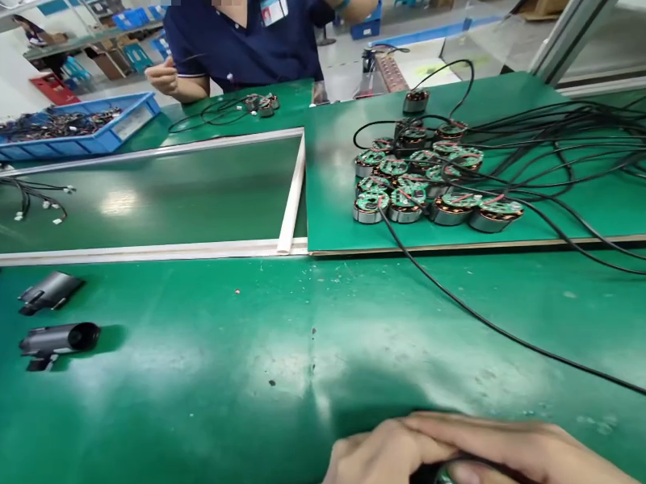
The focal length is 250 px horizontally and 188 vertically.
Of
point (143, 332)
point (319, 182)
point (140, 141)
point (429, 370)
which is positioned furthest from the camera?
point (140, 141)

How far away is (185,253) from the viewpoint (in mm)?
398

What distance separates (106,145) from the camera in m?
0.680

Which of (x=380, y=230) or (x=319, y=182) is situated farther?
(x=319, y=182)

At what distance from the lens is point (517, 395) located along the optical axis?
0.825ft

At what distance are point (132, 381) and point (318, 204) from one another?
39.2 centimetres

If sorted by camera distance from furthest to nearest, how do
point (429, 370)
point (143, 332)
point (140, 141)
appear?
point (140, 141) → point (143, 332) → point (429, 370)

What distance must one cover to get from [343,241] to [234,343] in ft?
0.712

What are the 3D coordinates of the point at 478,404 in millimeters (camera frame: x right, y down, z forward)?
(138, 197, 247)

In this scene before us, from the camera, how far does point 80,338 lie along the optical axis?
300 millimetres

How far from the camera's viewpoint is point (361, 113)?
629 millimetres

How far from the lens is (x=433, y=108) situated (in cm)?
51.2

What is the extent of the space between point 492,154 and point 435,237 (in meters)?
0.197

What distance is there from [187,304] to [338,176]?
1.178 feet

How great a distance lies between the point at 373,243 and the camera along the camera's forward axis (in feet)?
1.055

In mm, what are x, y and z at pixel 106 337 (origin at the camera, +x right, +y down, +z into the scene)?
(-310, 183, 316)

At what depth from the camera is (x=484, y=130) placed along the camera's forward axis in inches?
17.33

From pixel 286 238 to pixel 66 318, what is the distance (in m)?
0.384

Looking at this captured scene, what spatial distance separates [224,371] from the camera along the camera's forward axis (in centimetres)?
27.2

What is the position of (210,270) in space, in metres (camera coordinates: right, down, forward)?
(-0.177, 0.060, 0.372)

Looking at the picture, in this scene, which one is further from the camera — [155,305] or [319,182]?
[319,182]

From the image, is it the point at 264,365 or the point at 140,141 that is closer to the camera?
the point at 264,365

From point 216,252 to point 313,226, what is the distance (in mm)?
175
